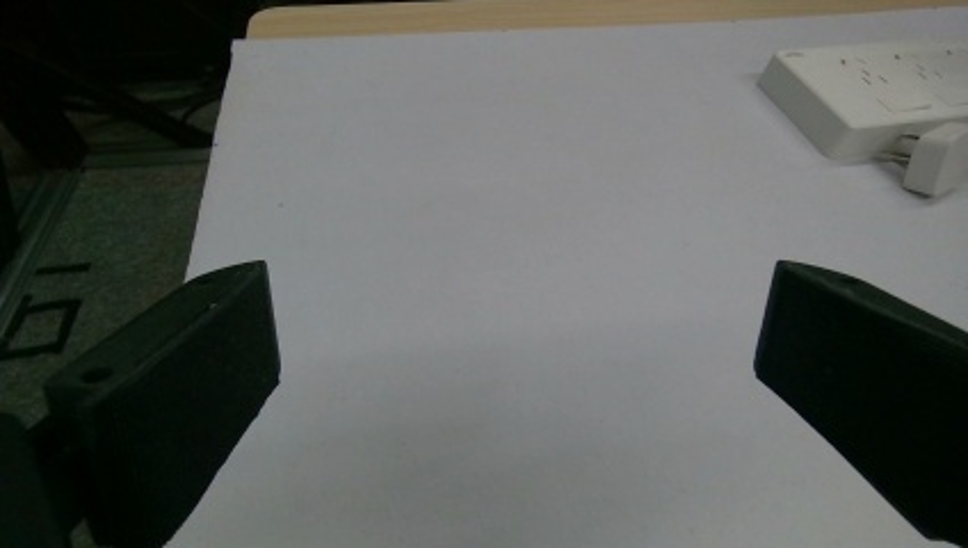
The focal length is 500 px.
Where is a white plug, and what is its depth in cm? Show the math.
Position in the image: (939, 160)
Edge pixels: (934, 129), (934, 197)
Apparent size = 197 − 129 = 68 px
Physical size ≈ 3.9 cm
Distance from the camera = focal length × physical size ÷ apparent size = 500 × 3.9 ÷ 68 = 28.7 cm
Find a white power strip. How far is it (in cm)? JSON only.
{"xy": [868, 92], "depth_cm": 31.7}
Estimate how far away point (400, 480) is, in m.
0.185
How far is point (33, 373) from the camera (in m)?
0.889
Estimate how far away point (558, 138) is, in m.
0.312
